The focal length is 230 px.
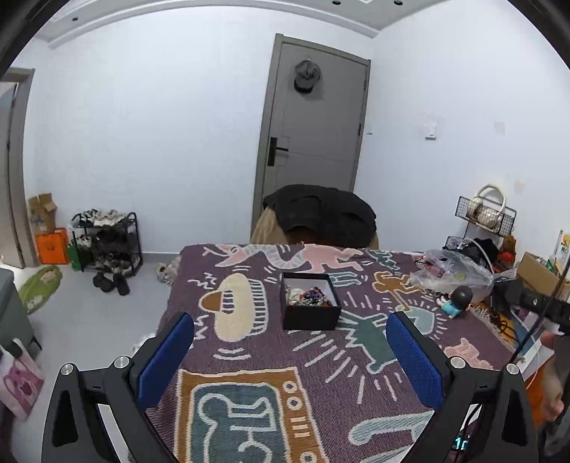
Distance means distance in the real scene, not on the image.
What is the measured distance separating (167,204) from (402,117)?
194.5 cm

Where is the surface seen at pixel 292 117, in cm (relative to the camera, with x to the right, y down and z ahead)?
(5.4, -92.5, 170.8)

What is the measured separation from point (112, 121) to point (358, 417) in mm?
2239

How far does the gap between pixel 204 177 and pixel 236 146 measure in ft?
1.167

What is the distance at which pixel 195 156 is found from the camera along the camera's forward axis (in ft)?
5.446

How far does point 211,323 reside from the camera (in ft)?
1.271

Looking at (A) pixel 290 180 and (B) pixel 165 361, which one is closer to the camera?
(B) pixel 165 361

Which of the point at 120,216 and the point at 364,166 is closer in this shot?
the point at 120,216

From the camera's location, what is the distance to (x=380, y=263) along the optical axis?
0.708m

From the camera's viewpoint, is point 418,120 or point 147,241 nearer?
point 418,120

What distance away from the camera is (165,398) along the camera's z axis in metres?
0.214

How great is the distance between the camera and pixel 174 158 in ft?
5.316

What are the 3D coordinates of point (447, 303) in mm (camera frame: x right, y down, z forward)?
(433, 184, 476)

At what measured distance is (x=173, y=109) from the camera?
1.475 meters

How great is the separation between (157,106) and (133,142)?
35.0 centimetres

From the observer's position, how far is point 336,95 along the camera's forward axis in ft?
5.575

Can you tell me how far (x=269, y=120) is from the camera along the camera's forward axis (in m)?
1.677

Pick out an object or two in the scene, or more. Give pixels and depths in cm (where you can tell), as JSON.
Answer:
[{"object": "black jacket", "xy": [320, 214], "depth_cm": 93.5}, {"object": "crumpled clear plastic bag", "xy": [455, 274]}, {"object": "purple patterned blanket", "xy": [271, 360], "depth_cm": 32.9}, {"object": "grey door", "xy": [316, 136], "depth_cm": 180.8}, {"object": "black box", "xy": [311, 303]}, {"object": "cap", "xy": [307, 75], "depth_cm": 147.5}]
